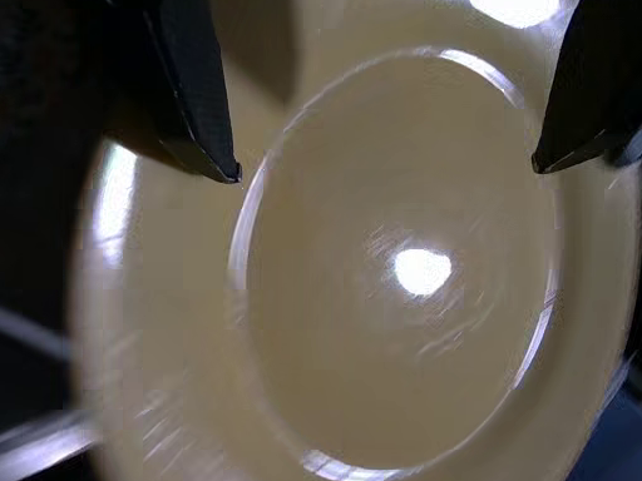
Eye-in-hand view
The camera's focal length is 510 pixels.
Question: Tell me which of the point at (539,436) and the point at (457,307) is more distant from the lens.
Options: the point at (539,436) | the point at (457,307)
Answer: the point at (539,436)

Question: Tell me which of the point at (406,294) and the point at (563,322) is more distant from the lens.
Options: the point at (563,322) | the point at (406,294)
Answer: the point at (563,322)

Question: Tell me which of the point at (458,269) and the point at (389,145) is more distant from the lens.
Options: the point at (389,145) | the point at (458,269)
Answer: the point at (458,269)

